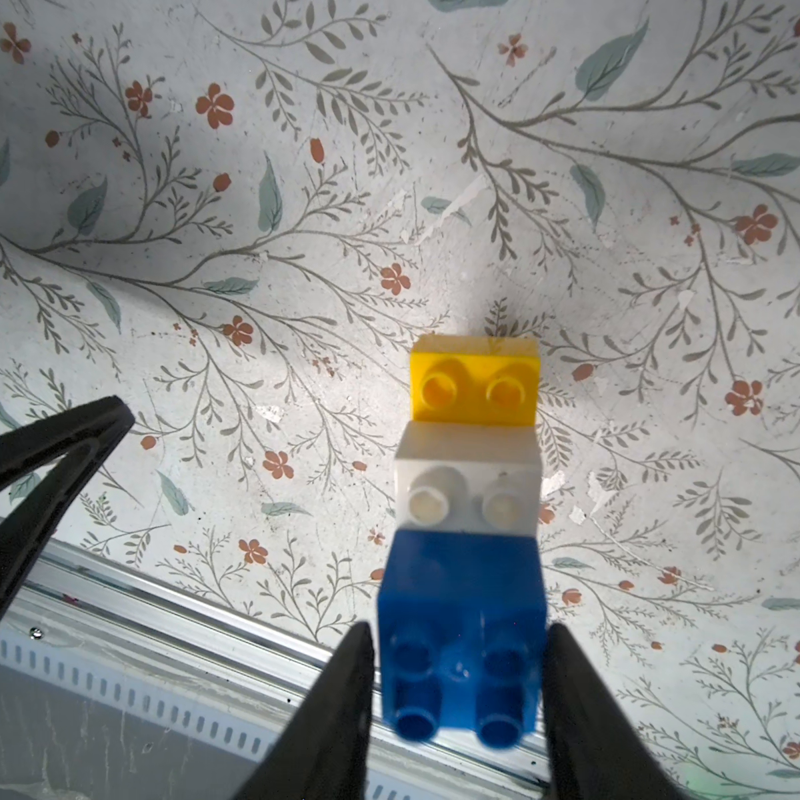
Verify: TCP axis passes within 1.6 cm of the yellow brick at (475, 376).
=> No
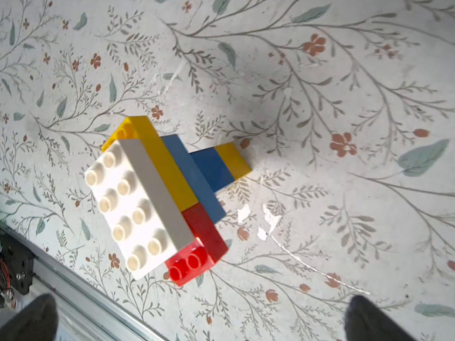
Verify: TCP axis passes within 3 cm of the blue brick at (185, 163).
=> Yes
